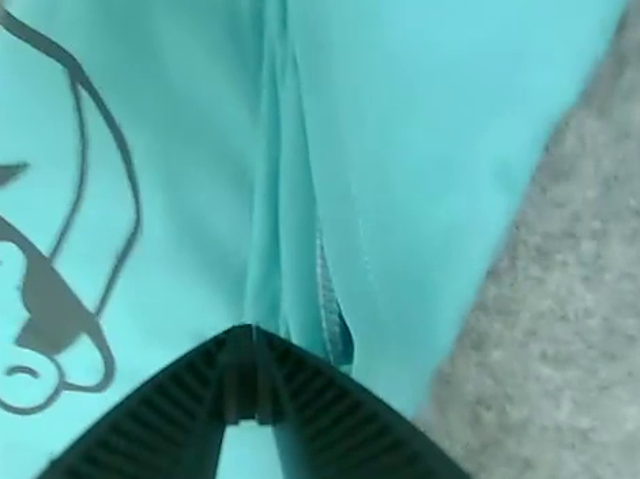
**Question:** Who's farther from the camera here, the teal shirt located at [170, 114] or the point at [185, 434]? Format: JSON
**Answer:** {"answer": "teal shirt located at [170, 114]"}

**Question:** Taking depth into account, what's the distance between the teal shirt located at [170, 114] and the point at [353, 211]? (Unit: centimeters) Format: JSON
**Answer:** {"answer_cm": 6.1}

**Question:** Let me check the distance from the point at [33, 129] to the point at [185, 434]. (Unit: centimeters) Format: JSON
**Answer:** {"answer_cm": 11.8}

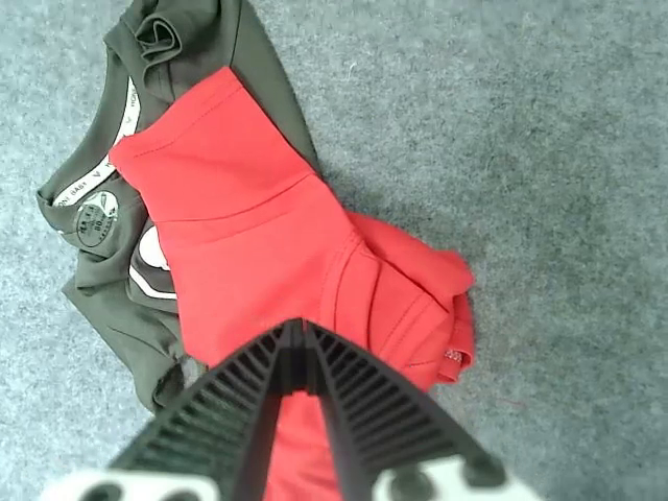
**Question:** Taking depth into account, what's the distance between the dark olive shirt located at [256, 73] and the point at [235, 210]? (Unit: centimeters) Format: JSON
**Answer:** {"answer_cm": 9.6}

**Question:** Let me check the distance from the point at [137, 371] to the point at [462, 112]. (Unit: centimeters) Format: JSON
**Answer:** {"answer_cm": 25.2}

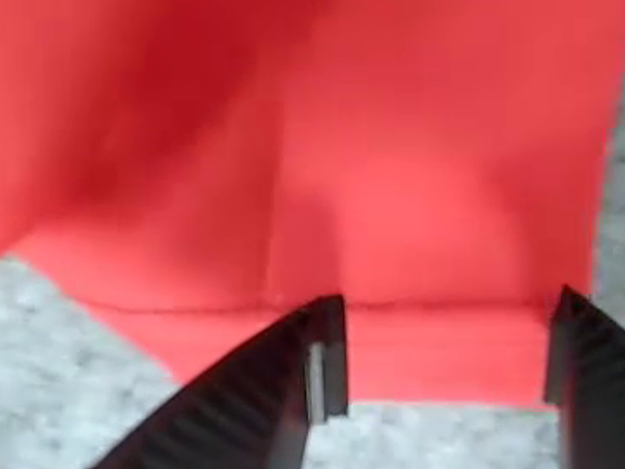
**Question:** Taking depth into account, what's the distance between the point at [194, 25] and the red hem located at [430, 348]? (Unit: centimeters) Format: JSON
**Answer:** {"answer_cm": 6.3}

**Question:** Let me check the distance from the point at [525, 303] to the point at [430, 236]. (Unit: centimeters) Format: JSON
**Answer:** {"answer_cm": 1.9}

